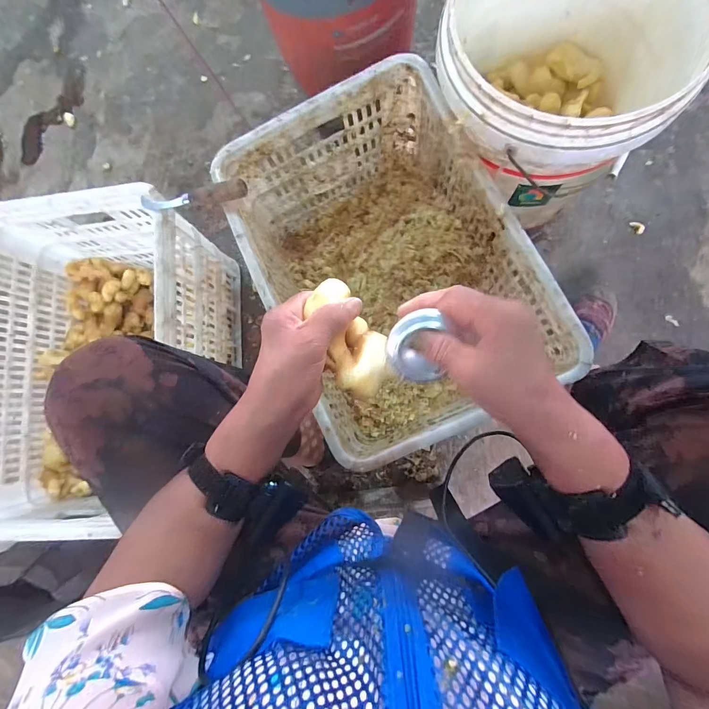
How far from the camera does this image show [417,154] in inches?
25.06

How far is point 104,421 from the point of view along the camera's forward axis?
29.1 centimetres

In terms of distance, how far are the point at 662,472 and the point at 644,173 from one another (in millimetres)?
742

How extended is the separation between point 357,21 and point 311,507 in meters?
0.74

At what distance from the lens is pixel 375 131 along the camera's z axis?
60.0cm

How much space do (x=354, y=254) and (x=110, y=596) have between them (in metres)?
0.59

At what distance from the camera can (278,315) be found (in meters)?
0.31

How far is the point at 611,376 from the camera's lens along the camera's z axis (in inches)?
17.52

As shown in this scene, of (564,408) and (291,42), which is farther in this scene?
(291,42)

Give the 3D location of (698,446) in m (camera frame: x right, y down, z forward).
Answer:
(0.271, 0.072, 0.271)

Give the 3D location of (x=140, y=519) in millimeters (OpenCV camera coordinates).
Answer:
(-186, 144, 299)

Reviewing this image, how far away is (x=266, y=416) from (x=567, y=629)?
13.48 inches

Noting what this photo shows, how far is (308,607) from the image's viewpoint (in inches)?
10.69

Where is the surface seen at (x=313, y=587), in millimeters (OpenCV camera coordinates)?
(-36, 201, 296)

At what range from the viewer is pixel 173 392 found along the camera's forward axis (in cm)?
33.1

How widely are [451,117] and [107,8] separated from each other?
1.03 metres

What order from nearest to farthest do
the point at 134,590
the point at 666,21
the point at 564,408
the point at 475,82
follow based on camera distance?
the point at 564,408, the point at 134,590, the point at 475,82, the point at 666,21

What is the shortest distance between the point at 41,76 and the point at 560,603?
1531 millimetres

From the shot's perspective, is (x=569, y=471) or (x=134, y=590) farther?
(x=134, y=590)

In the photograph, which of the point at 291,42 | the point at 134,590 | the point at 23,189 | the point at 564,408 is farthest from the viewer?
the point at 23,189

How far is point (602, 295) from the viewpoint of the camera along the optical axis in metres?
0.66

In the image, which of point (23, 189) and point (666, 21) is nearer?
point (666, 21)

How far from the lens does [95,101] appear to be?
2.879 feet
